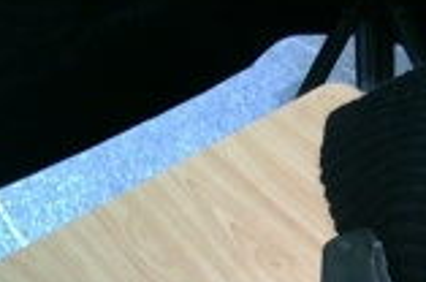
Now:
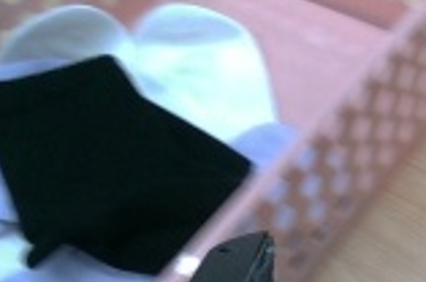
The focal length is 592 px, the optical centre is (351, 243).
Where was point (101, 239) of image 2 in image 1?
out of view
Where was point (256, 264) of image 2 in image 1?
on the gripper
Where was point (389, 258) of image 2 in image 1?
out of view
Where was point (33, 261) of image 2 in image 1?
out of view
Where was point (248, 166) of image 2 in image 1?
out of view
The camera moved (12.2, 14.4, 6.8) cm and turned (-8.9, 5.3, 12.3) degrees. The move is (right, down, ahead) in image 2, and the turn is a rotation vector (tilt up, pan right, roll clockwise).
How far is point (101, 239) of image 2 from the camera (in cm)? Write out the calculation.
In image 1: out of view, so can't triangulate
Estimated depth ~ 22.3 cm
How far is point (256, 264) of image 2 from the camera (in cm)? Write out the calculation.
In image 1: it moves with the camera, so can't triangulate
Estimated depth ~ 9.1 cm
